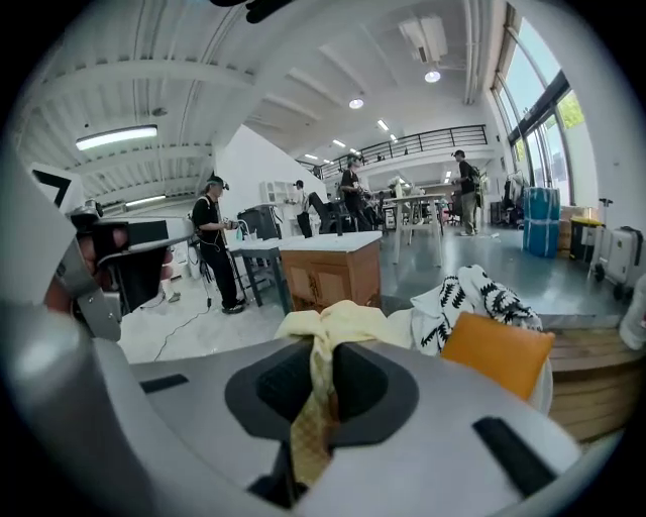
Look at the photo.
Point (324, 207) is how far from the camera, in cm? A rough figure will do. 188 centimetres
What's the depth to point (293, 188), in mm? 4446 millimetres
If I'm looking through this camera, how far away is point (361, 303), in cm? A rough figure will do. 86 centimetres
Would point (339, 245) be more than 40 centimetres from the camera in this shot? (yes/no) Yes
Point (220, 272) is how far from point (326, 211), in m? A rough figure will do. 1.59 metres
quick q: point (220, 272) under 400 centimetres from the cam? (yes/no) Yes
